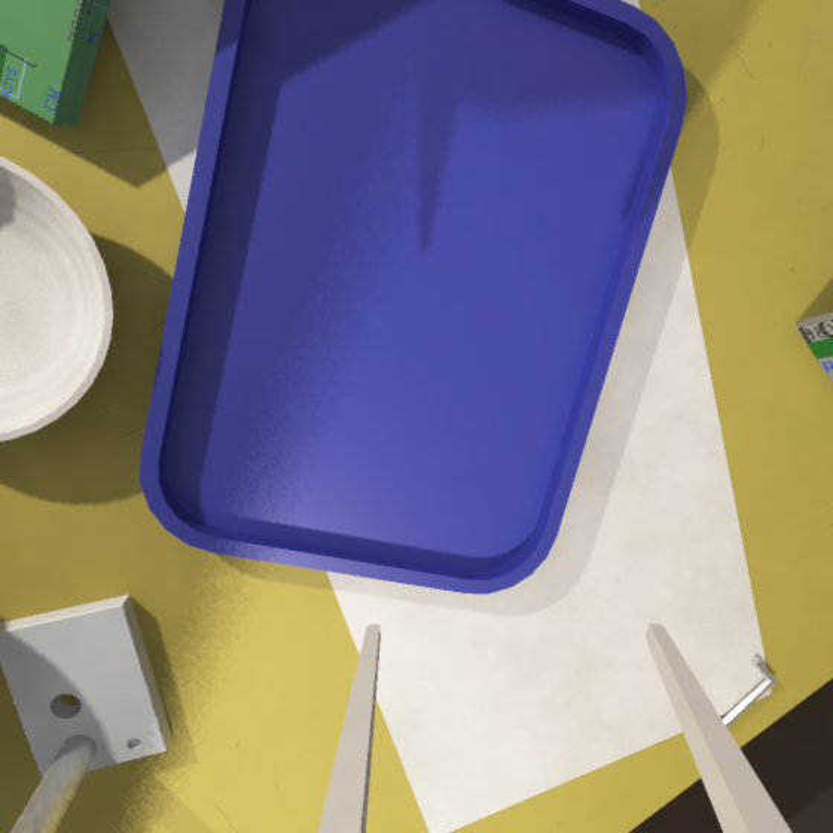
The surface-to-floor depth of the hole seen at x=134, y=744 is 0.003 m.
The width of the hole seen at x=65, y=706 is 0.013 m.
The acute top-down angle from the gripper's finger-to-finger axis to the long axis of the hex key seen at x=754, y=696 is 42°.
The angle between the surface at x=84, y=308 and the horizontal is 37°.
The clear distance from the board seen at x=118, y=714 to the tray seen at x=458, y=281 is 0.042 m.
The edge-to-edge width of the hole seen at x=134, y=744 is 0.006 m.
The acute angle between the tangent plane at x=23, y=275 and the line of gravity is 90°.
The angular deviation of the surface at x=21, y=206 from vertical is 50°.
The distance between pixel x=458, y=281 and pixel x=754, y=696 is 0.296 m.
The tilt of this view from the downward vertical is 14°.
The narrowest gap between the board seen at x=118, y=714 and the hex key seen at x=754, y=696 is 0.295 m.
